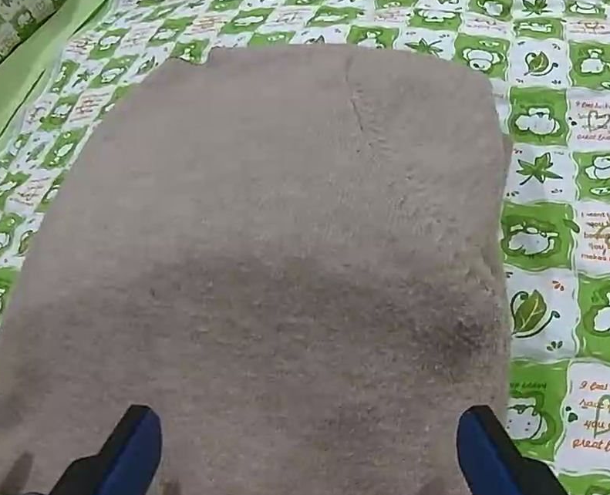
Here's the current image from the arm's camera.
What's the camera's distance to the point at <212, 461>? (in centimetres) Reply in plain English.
In this image, the depth of the point at <212, 461> is roughly 15.0 centimetres.
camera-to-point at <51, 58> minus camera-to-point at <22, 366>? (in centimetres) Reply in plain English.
The offset in depth of the point at <51, 58> relative to the point at <22, 366> is 28.9 centimetres.
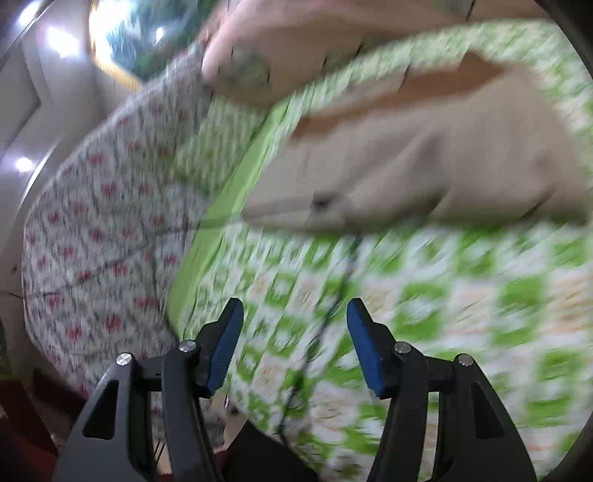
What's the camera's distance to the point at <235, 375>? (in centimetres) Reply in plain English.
In this image, the depth of the point at <235, 375> is roughly 22.2 centimetres.
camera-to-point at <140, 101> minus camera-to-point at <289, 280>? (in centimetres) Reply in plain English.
The offset in depth of the point at <140, 101> relative to the point at <289, 280> is 26.3 centimetres.
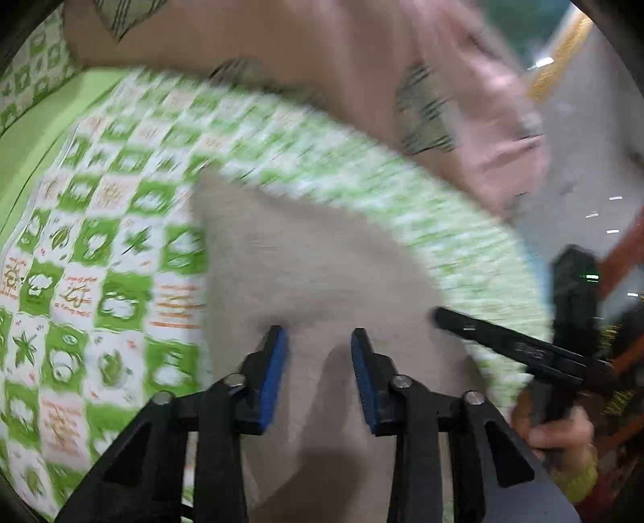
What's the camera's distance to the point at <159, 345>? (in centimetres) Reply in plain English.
In this image, the depth of the point at <159, 345> is roughly 12.8 centimetres.
